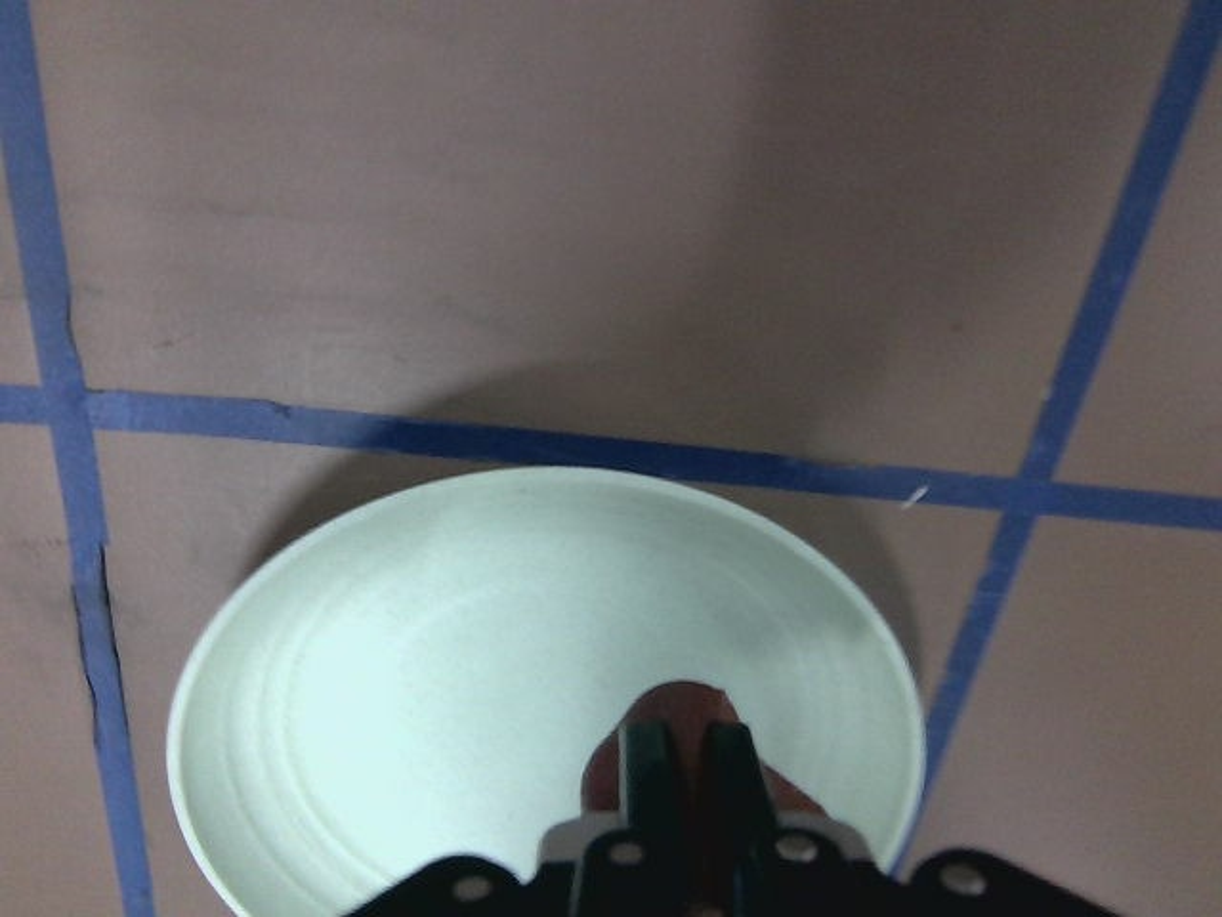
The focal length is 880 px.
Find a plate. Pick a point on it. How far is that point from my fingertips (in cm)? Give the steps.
Where the fingertips would meet: at (684, 778), depth ≈ 16.0 cm
Plate: at (396, 702), depth ≈ 24.7 cm
Forward = object depth − fingertip depth = 24.7 − 16.0 = 8.7 cm
Right of the fingertips ≈ -7.4 cm
Down from the fingertips ≈ 1.0 cm
Distance = √(forward² + right² + down²) = √(8.7² + (-7.4)² + 1.0²) = 11.5 cm
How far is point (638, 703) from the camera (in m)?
0.168
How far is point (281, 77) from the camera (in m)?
0.180
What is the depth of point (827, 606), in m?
0.223
